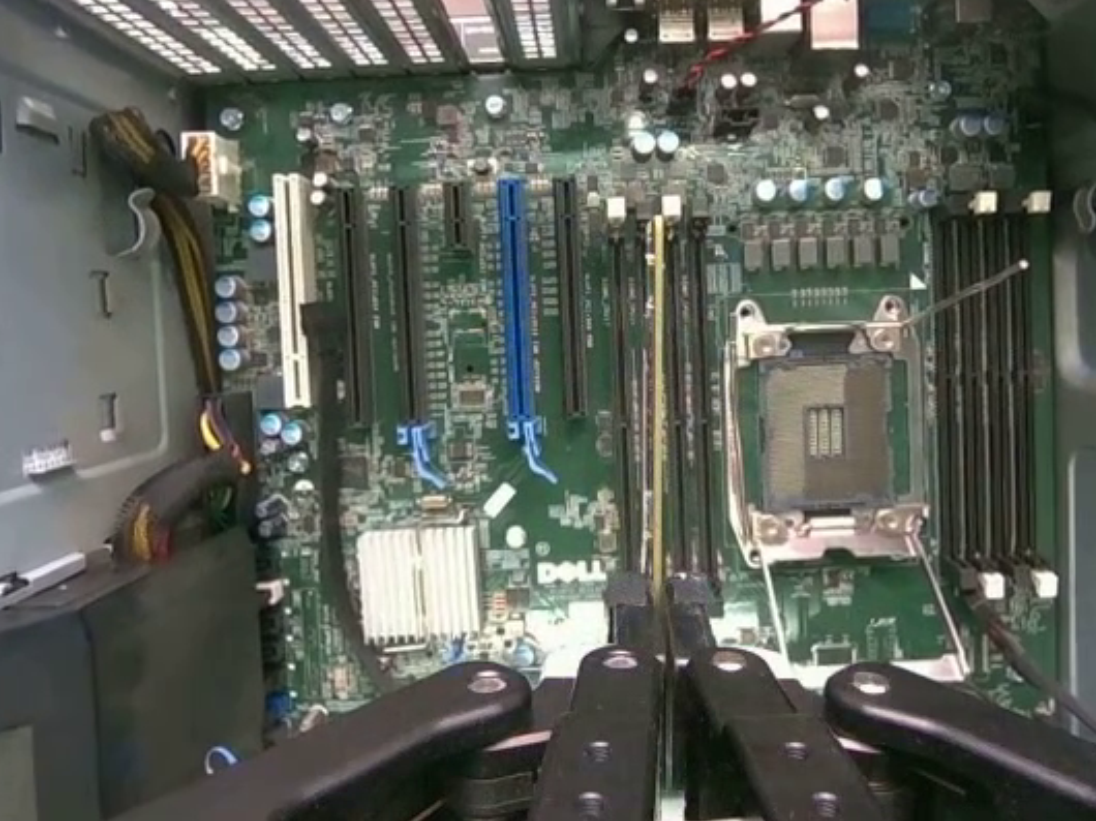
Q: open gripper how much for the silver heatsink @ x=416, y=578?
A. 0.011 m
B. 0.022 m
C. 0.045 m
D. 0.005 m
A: C
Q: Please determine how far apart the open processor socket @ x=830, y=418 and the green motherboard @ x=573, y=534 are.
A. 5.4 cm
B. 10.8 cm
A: B
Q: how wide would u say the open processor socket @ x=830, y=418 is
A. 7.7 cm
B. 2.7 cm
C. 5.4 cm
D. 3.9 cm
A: A
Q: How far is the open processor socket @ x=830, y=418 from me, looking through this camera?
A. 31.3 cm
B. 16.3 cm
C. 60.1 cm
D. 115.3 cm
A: A
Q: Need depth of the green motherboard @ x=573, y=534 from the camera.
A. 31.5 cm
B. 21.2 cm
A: A
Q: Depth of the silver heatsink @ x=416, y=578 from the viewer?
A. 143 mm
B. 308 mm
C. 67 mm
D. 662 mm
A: B
